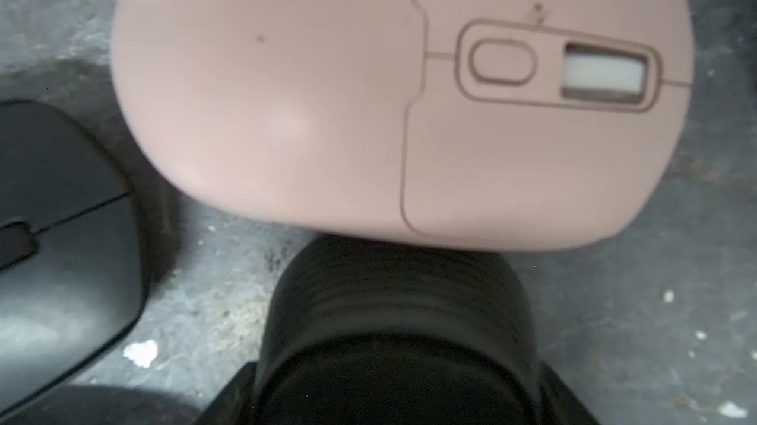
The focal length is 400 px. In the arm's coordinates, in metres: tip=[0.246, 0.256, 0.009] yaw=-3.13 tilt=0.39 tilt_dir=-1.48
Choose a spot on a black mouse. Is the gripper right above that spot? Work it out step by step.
Black mouse: pixel (2, 286)
Spot straight below the gripper: (405, 376)
Error right in the image ≈ -0.074 m
Error up in the image ≈ 0.029 m
Image right, in the arm's axes = (cos(yaw), sin(yaw)) = (cos(-3.13), sin(-3.13)) = (-1.000, -0.012)
Image up, in the arm's axes = (-sin(yaw), cos(yaw)) = (0.012, -1.000)
Move = error right * image right + error up * image up = -0.074 * (-1.000, -0.012) + 0.029 * (0.012, -1.000) = (0.074, -0.028) m
New position = tip + move = (0.246, 0.256) + (0.074, -0.028) = (0.320, 0.228) m
Distance to move = sqrt(0.074^2 + (-0.028)^2) = 0.079 m
Lined up (within 0.02 m)? 0.079 >= 0.02, so no
